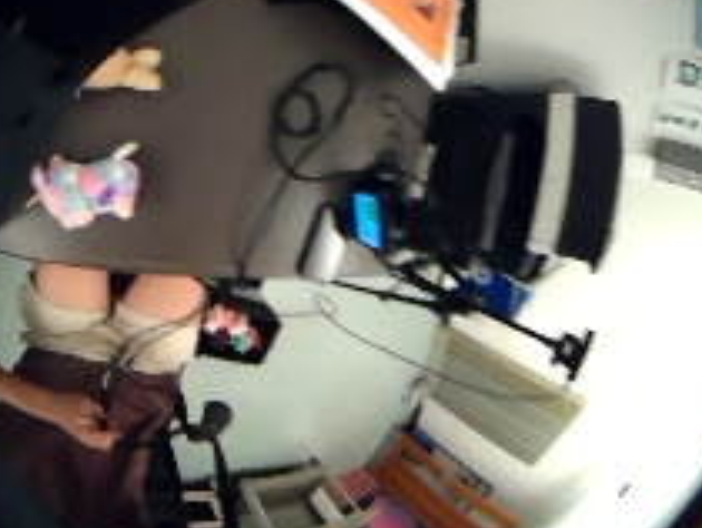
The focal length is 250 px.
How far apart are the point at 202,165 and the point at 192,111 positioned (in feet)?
0.265

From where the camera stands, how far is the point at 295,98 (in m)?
0.351

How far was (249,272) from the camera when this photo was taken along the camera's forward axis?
422 mm

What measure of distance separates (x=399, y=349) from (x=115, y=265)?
212.3 cm

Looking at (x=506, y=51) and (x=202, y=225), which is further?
(x=506, y=51)

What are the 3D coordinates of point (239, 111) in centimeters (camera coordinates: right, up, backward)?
(-16.7, 22.2, -30.7)

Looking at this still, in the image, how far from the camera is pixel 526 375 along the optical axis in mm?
1752

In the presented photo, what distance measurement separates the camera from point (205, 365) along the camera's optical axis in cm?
121.4

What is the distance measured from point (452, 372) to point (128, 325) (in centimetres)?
247.9

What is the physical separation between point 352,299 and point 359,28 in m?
1.429

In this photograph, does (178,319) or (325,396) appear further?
(325,396)

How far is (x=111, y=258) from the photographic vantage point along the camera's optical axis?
27.6cm

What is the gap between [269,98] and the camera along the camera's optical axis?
32.4cm

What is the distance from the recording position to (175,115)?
10.12 inches

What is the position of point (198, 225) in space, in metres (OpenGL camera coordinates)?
(-0.230, 0.050, -0.341)

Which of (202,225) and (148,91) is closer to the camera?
(148,91)

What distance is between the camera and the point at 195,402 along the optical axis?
1261mm

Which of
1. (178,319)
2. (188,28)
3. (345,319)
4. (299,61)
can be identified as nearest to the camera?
(188,28)

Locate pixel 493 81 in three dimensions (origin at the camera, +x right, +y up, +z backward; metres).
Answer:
(0.562, 0.650, -0.719)

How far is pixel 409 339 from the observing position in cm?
217.3

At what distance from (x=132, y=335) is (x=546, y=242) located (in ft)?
3.330

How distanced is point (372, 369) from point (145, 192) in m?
2.052

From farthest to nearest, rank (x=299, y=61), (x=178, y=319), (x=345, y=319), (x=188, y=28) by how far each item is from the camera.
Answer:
(x=345, y=319), (x=178, y=319), (x=299, y=61), (x=188, y=28)
